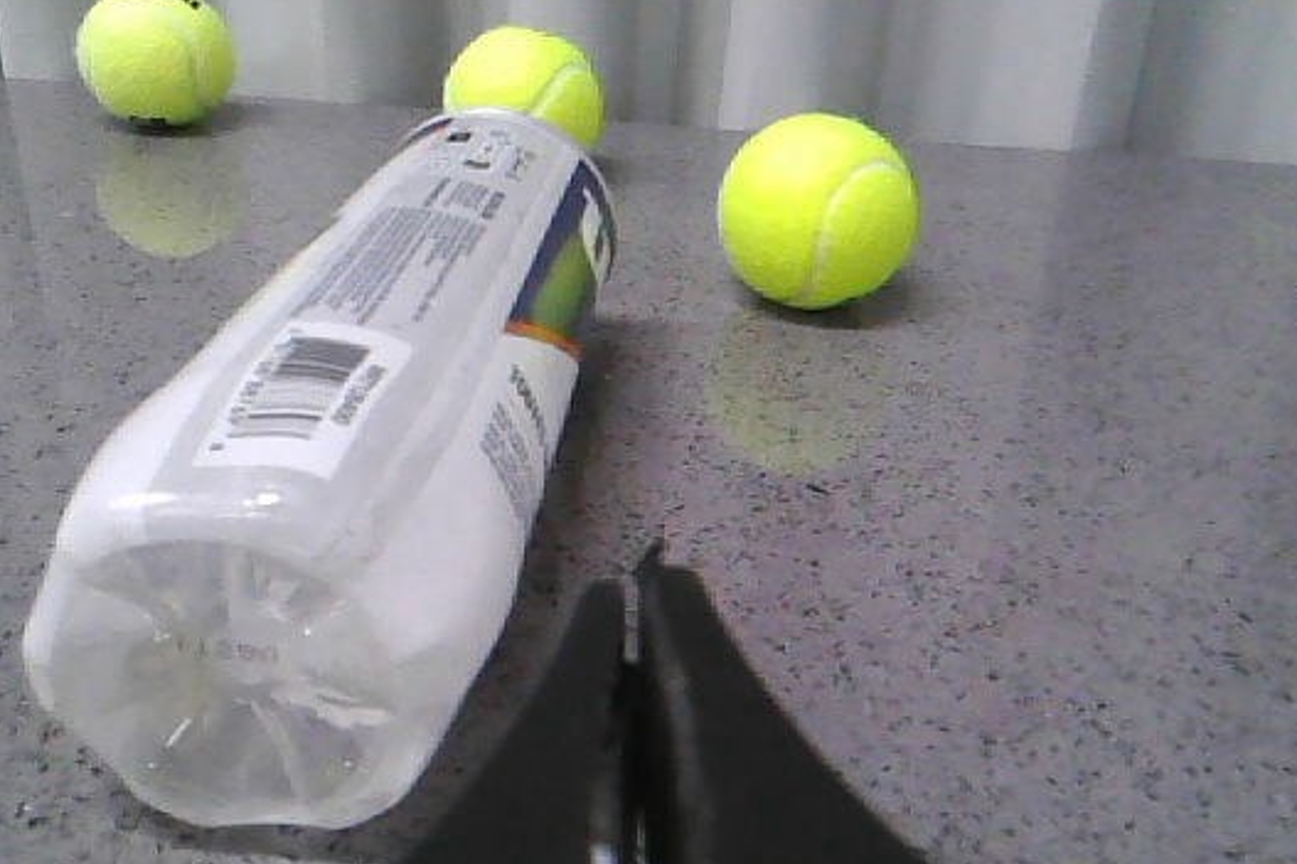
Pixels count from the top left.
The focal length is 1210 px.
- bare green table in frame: No
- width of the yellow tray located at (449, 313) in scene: Can't see any yellow tray
